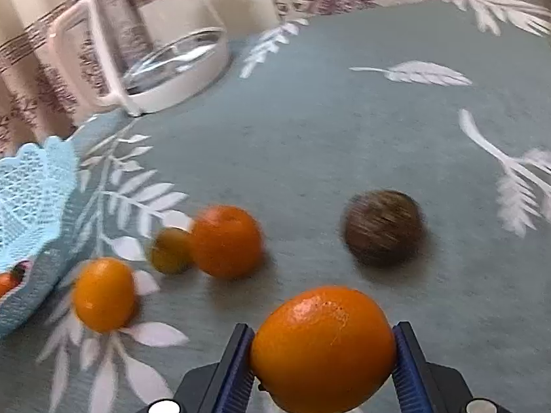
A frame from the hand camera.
1. how far away is the light blue lattice basket seen at (x=7, y=219) from the small orange seen at (x=324, y=353)
around 37.4 cm
2. How broad is the small orange seen at (x=324, y=353)?
around 3.9 cm
3. I'd like the distance from the camera to the small orange seen at (x=324, y=353).
around 10.0 cm
